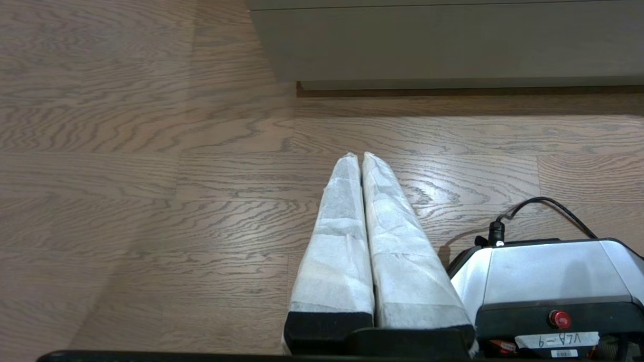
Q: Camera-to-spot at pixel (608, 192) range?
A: 81.5 cm.
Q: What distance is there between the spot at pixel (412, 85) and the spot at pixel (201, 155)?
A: 57.8 cm.
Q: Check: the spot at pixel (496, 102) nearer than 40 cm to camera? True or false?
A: False.
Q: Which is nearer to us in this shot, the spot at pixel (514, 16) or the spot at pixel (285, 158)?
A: The spot at pixel (514, 16).
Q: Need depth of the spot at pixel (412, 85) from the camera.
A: 87.9 cm.
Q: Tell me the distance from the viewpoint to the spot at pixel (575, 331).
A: 53.5 cm.
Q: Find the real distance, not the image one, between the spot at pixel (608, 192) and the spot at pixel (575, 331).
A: 45.8 cm.
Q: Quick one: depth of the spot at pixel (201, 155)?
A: 91.6 cm.
